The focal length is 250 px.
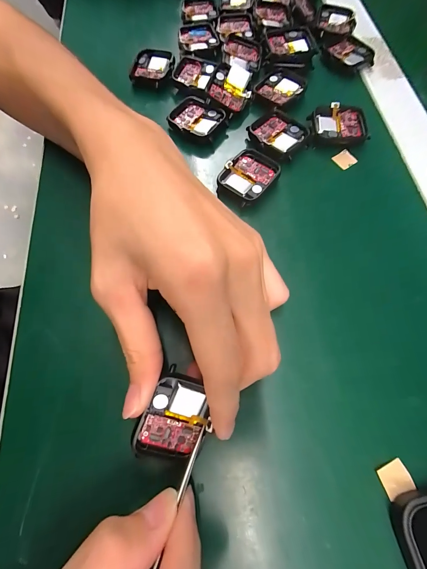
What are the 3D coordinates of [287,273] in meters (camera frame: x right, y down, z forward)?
(0.071, -0.011, 0.242)

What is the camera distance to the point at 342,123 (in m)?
0.214

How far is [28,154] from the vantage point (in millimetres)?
1202

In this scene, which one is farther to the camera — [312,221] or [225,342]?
[312,221]

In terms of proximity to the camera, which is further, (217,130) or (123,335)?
(217,130)

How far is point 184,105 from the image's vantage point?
22.1cm

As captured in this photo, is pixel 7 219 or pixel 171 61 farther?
pixel 7 219

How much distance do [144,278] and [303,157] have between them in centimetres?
16.8

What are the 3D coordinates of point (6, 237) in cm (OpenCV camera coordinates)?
(-87.0, -19.8, 107.1)

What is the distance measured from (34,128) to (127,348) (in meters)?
0.214

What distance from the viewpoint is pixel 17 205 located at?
3.546ft

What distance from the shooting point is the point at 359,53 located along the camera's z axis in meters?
0.242

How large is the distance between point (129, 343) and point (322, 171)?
0.652 feet

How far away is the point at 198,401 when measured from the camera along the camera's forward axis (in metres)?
0.136

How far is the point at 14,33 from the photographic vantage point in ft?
0.588

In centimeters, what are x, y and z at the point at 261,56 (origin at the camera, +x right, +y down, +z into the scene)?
(4.5, -21.4, 23.9)

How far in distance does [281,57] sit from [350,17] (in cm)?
10.9

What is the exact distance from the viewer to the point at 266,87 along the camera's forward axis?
228 mm

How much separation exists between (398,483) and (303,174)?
0.207 metres

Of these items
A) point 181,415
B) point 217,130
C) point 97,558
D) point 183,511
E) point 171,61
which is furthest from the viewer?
point 171,61

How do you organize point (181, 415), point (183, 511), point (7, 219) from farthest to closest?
1. point (7, 219)
2. point (181, 415)
3. point (183, 511)

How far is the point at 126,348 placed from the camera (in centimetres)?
12.4
